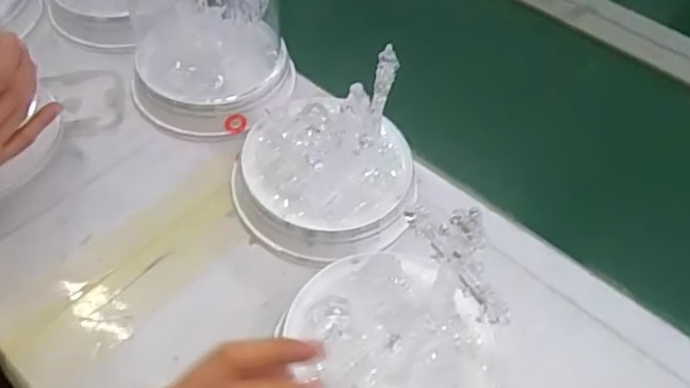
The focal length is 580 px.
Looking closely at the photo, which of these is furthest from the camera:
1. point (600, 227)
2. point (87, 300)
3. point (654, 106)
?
point (600, 227)

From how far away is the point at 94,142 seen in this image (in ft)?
1.65

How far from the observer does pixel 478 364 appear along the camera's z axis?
1.244 ft

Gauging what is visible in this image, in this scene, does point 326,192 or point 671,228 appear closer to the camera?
point 326,192

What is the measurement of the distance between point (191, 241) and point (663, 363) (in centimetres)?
35.9

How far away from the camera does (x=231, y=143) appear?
1.690 feet

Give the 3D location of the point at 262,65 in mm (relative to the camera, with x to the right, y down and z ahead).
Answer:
(-76, -119, 528)

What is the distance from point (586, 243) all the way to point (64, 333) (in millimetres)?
651

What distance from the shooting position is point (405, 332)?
377 millimetres

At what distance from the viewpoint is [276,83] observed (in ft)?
1.73

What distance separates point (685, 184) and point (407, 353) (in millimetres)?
495

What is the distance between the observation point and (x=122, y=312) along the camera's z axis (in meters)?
0.42

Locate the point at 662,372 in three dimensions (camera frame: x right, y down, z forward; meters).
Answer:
(0.227, 0.127, 0.428)

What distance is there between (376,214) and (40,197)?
10.52 inches

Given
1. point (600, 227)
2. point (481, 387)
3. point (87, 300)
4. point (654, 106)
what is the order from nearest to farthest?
1. point (481, 387)
2. point (87, 300)
3. point (654, 106)
4. point (600, 227)

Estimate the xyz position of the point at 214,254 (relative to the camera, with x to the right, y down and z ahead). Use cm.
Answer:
(-10.1, 4.6, 45.0)

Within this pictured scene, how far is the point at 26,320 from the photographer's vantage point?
40.5cm

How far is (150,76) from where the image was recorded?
0.52 m

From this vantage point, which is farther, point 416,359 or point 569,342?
point 569,342

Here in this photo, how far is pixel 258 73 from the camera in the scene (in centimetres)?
52.4

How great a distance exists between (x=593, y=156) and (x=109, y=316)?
59.7 cm

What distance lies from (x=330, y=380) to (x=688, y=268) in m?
0.56

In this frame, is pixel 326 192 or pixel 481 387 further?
pixel 326 192
